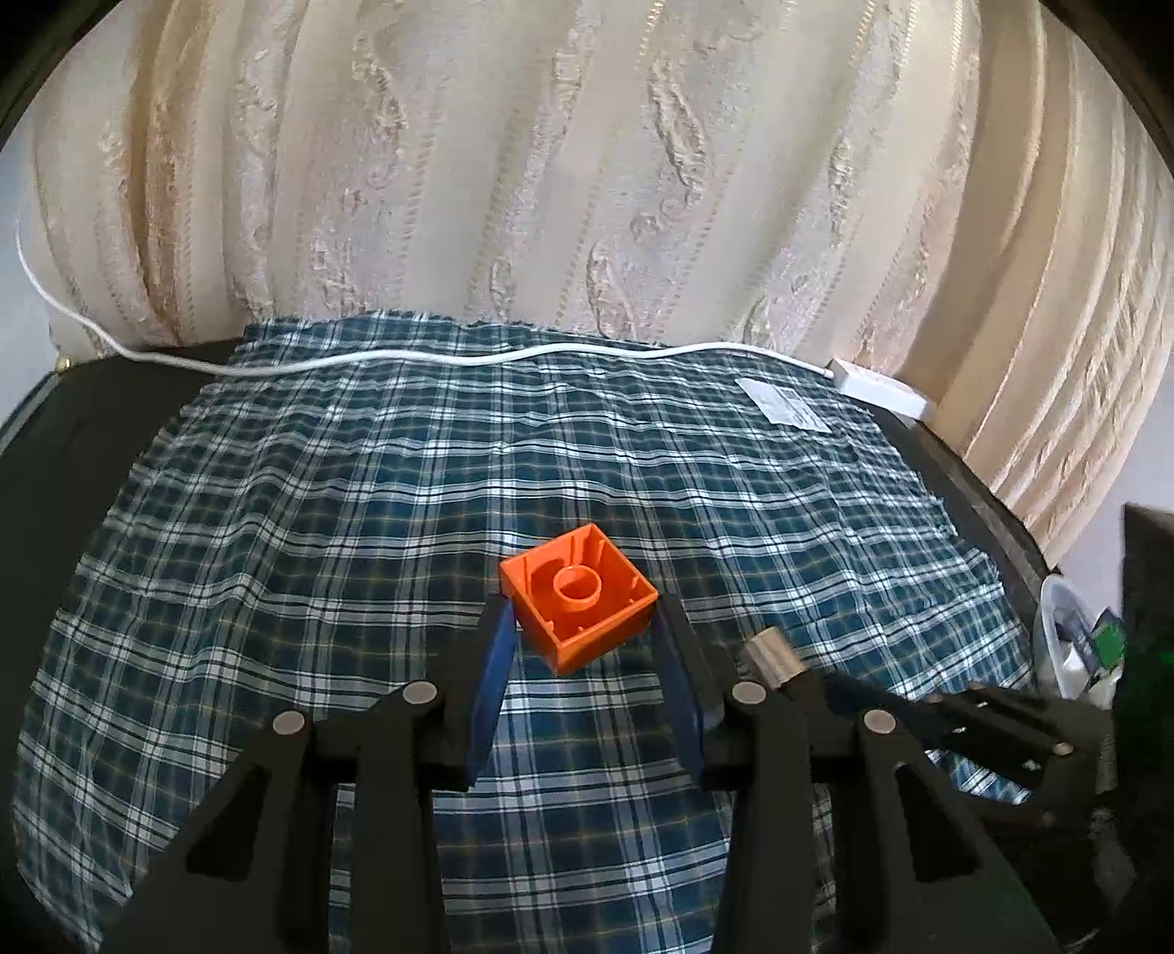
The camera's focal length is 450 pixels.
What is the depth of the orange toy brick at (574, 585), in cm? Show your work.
Real span ≈ 3.5 cm
Edge pixels: (549, 541), (611, 649)
Span in the image = sqrt((611 - 549)^2 + (649 - 541)^2) = 125 px
Distance from the camera = focal length * real span / span in the image = 450 * 3.5 / 125 = 12.6 cm
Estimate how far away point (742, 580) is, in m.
0.221
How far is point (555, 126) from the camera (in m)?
0.254
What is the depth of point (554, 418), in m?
0.300
